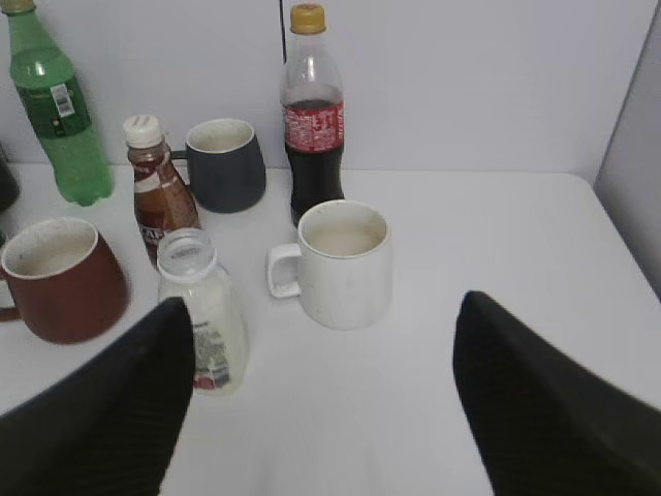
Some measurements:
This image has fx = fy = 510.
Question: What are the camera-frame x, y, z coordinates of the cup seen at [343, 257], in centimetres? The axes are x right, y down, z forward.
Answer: [0.9, 2.3, 41.0]

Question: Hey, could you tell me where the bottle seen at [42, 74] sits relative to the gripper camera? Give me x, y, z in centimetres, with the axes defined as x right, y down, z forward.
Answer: [-29.5, -15.7, 52.0]

